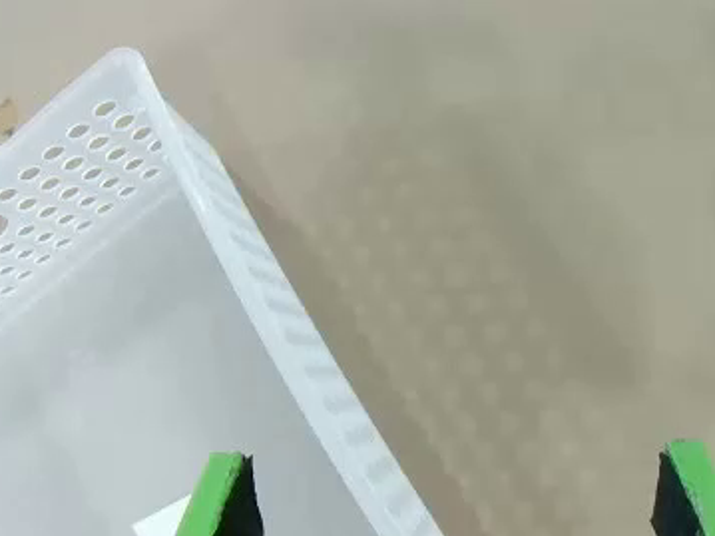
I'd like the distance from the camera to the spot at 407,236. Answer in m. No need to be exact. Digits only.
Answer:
0.26
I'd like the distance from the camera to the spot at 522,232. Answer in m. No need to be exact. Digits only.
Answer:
0.25
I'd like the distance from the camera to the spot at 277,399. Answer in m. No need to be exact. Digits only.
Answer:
0.26
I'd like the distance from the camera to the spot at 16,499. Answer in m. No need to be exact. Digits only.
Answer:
0.29
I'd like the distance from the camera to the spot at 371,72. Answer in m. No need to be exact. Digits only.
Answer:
0.27
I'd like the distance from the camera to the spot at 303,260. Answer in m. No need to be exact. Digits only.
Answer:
0.27
